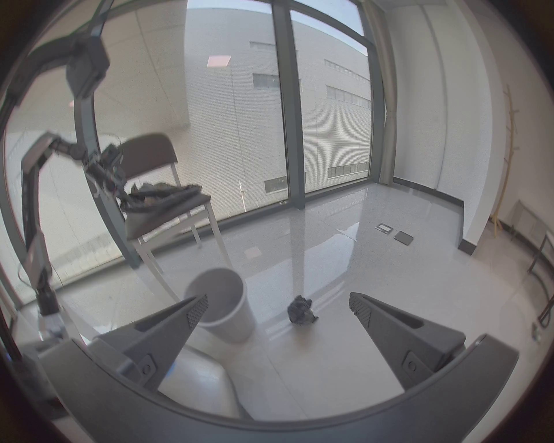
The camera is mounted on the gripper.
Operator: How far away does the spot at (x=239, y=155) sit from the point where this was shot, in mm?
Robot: 1090 millimetres.
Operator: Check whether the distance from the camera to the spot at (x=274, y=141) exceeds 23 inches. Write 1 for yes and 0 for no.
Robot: 1
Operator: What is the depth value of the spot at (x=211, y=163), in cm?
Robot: 101.5 centimetres.
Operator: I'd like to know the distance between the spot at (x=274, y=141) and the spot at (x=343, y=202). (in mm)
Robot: 894 millimetres.
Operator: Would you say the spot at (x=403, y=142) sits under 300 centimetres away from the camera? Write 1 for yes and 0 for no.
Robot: 1
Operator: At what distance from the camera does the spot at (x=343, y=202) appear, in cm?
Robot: 145.2 centimetres.
